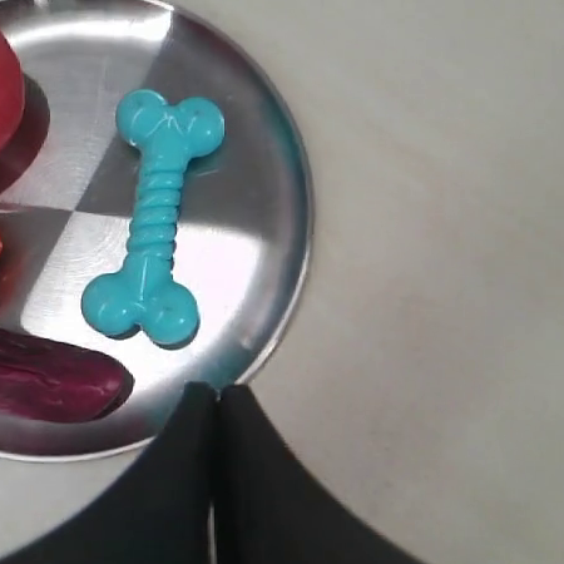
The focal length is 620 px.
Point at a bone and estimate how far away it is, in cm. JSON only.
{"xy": [142, 296], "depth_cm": 30.7}
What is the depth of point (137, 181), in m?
0.344
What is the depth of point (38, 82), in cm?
35.6
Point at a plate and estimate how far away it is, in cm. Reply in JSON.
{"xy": [58, 189], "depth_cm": 34.3}
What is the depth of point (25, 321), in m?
0.327
